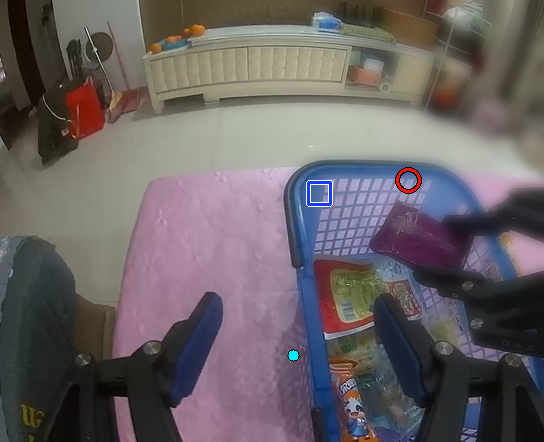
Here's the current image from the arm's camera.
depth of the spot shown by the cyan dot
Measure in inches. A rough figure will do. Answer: 9
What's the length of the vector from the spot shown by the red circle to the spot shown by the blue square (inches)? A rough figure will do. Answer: 3
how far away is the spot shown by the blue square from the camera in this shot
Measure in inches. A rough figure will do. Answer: 8
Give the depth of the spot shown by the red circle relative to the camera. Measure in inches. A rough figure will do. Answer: 8
